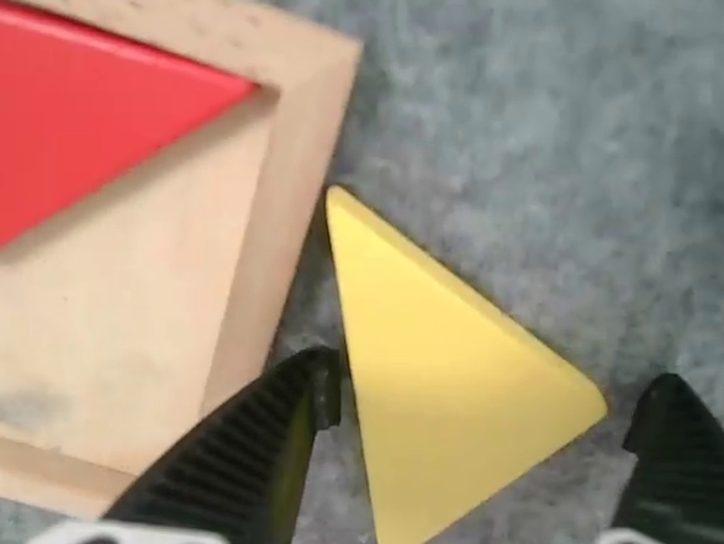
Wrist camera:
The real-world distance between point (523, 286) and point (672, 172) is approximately 0.035m.
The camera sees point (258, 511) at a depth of 0.084m.
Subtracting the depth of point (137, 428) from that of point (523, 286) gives -0.022m.
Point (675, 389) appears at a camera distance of 0.108m.
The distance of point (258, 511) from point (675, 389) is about 0.080m.
